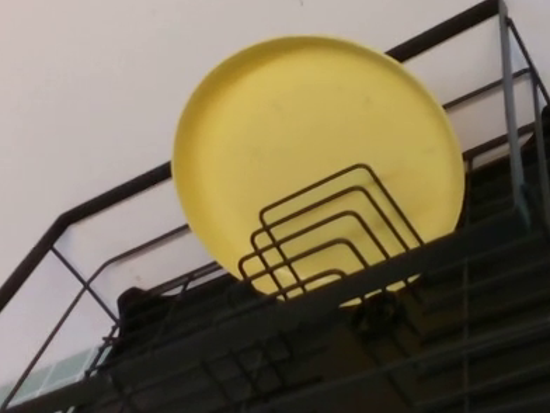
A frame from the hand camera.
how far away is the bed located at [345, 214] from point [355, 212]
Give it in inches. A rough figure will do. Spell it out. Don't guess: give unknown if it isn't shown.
unknown
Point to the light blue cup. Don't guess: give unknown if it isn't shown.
unknown
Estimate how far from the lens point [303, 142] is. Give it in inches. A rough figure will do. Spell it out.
twenty-one inches
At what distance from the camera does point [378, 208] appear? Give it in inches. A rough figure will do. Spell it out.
twenty-one inches
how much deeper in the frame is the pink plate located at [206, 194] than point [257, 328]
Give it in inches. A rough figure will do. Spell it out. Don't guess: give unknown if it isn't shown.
unknown
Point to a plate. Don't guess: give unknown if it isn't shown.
[309, 155]
